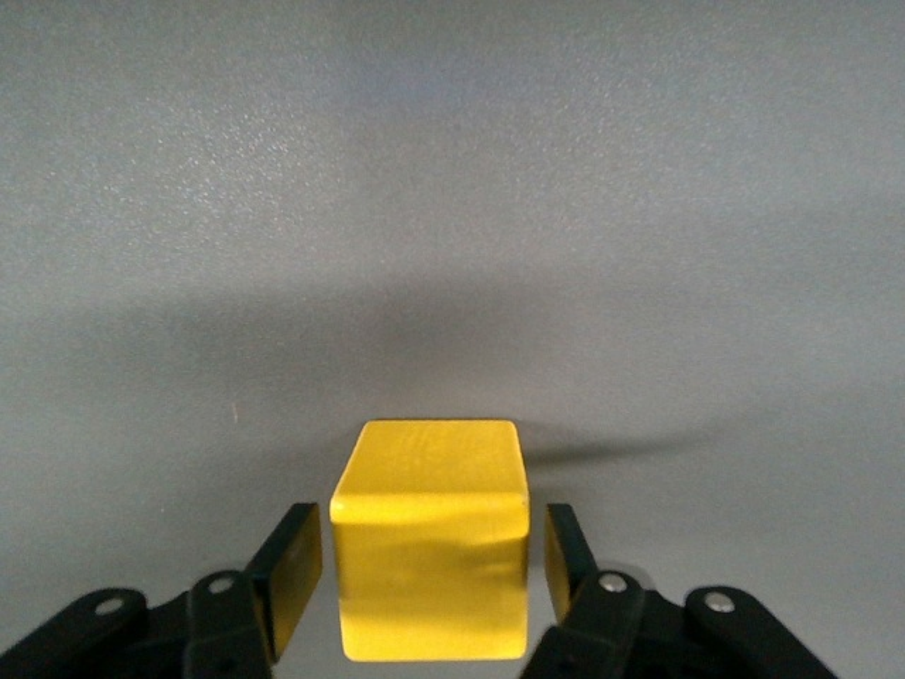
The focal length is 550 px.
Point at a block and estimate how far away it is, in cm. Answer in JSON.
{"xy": [429, 524], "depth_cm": 13.1}
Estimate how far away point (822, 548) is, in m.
0.187
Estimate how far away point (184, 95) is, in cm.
15.6
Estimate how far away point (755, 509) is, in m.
0.184
